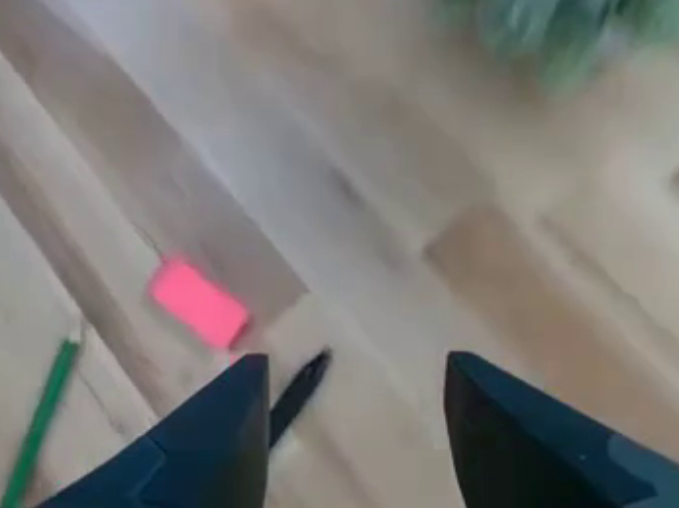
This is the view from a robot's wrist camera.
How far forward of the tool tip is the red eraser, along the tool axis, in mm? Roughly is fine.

165 mm ahead.

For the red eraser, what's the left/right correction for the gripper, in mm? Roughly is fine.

64 mm to the left or so.

